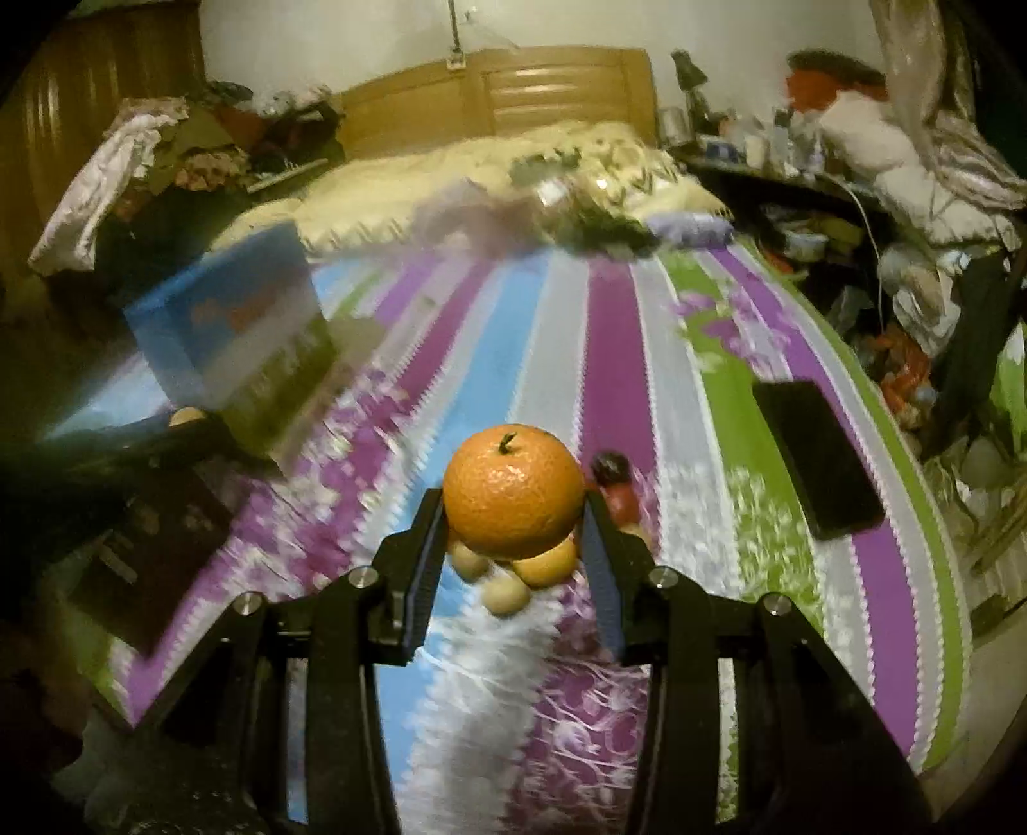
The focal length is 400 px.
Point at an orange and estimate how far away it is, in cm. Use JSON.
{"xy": [511, 482], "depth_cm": 10.4}
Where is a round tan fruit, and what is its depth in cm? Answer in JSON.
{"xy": [504, 595], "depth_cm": 20.7}
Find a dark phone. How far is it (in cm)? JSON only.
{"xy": [839, 500], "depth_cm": 20.5}
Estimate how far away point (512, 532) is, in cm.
10.3
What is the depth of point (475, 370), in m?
0.393
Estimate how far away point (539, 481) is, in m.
0.105
